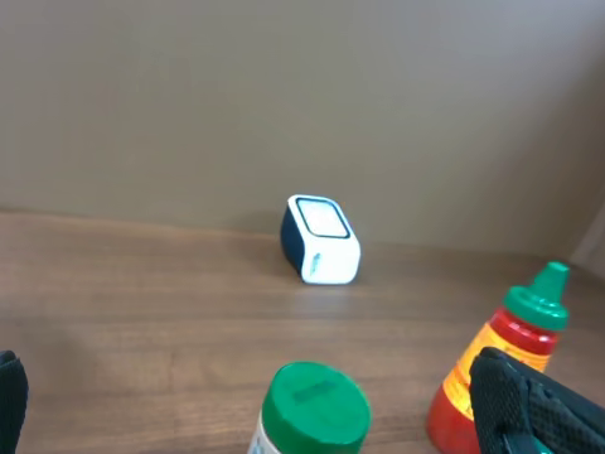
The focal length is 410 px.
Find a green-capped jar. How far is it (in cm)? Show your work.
Position in the image: (316, 406)
Endpoints: (261, 407), (369, 407)
Size in the image = 369 − 261 = 108 px
Physical size ≈ 7.0 cm
Distance = focal length × physical size ÷ size in the image = 410 × 7.0 ÷ 108 = 26.6 cm
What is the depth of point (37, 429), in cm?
28.6
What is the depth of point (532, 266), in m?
0.841
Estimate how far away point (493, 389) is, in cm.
8.5
